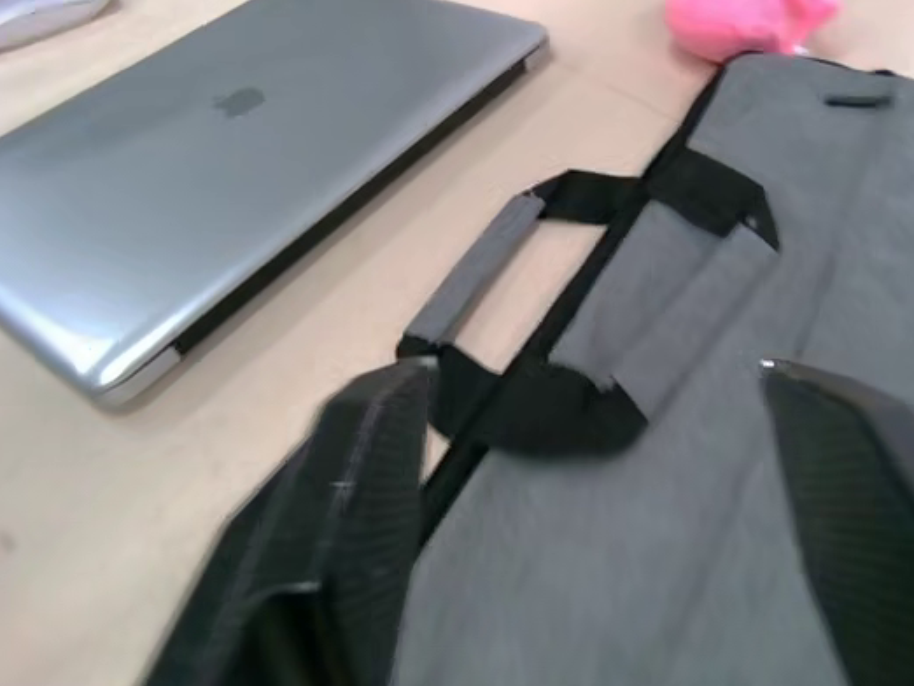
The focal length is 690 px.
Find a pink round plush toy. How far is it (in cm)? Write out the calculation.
Pixel: (750, 6)
Endpoints: (665, 15), (840, 1)
Apparent size = sqrt((840 - 665)**2 + (15 - 1)**2) = 176 px
Physical size ~ 10.3 cm
Distance from the camera = focal length * physical size / apparent size = 690 * 10.3 / 176 = 40.4 cm
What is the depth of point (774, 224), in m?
0.281
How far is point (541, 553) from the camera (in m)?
0.201
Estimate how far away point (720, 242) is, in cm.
27.3
